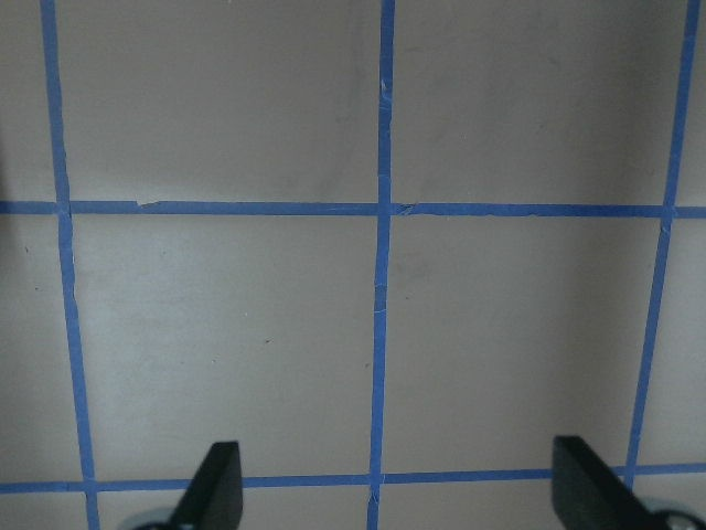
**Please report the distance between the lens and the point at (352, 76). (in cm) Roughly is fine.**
39 centimeters

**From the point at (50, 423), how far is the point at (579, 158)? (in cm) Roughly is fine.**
50 centimeters

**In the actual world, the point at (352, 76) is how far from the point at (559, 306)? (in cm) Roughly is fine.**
26 centimeters

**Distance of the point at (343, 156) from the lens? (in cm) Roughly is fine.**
41 centimeters

